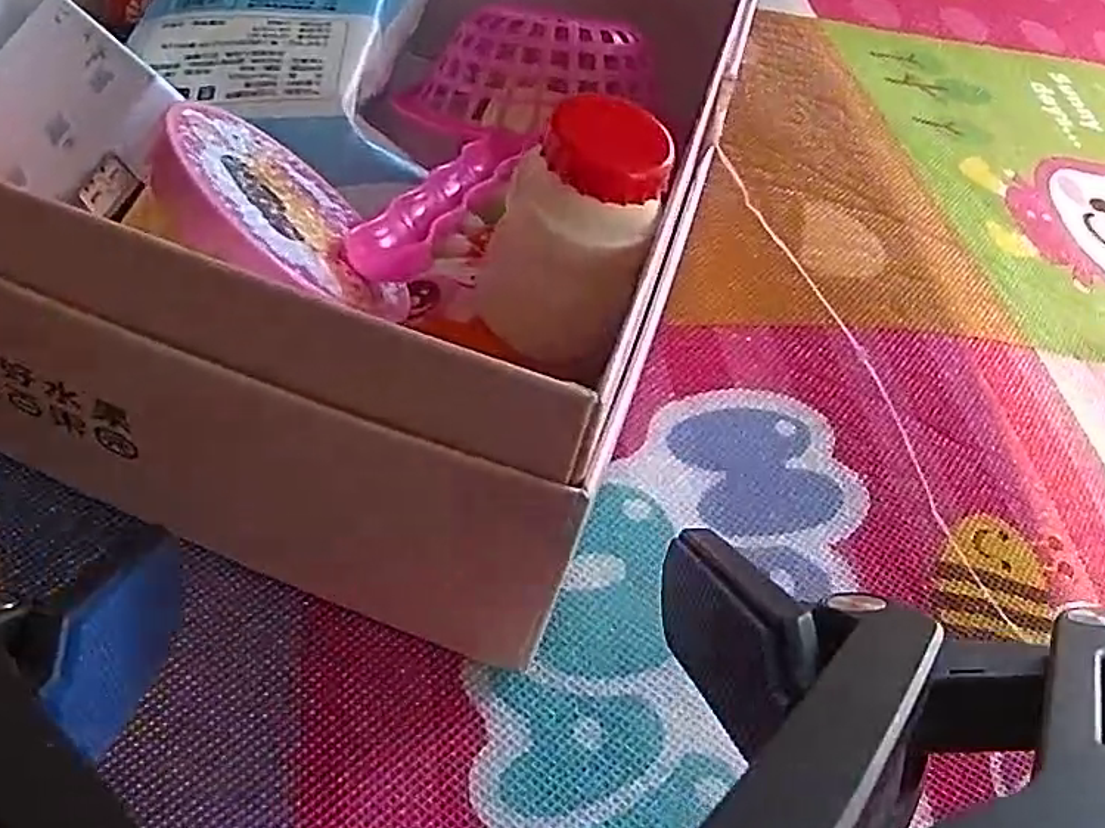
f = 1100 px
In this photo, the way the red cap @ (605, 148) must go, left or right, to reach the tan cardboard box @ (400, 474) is left.
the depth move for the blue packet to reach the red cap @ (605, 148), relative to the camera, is closer
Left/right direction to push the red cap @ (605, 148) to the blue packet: left.
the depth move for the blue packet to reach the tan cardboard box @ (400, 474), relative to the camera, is closer
